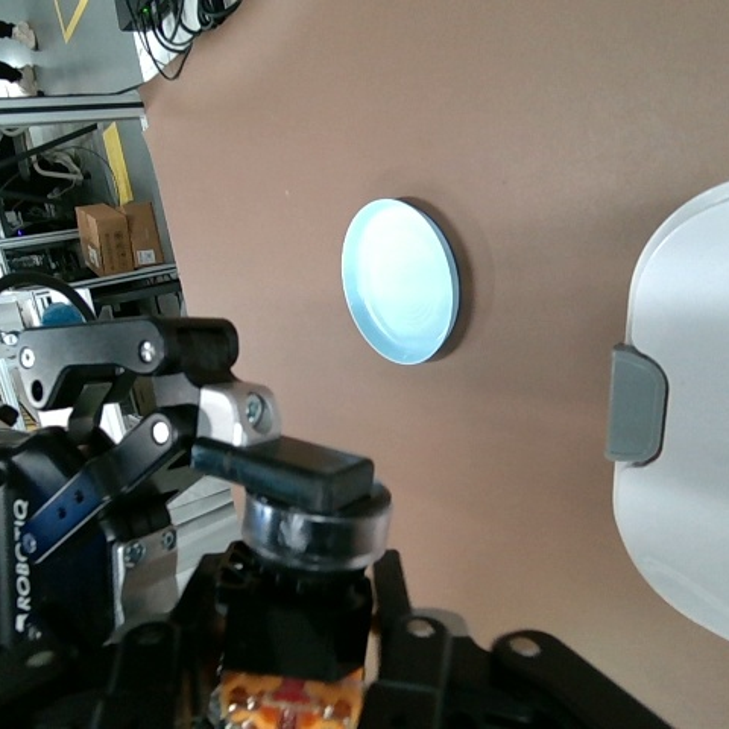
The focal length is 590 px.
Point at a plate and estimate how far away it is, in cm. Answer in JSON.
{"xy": [400, 274], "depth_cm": 65.5}
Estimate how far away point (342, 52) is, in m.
0.647
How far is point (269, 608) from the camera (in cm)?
12.7
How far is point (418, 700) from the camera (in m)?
0.088
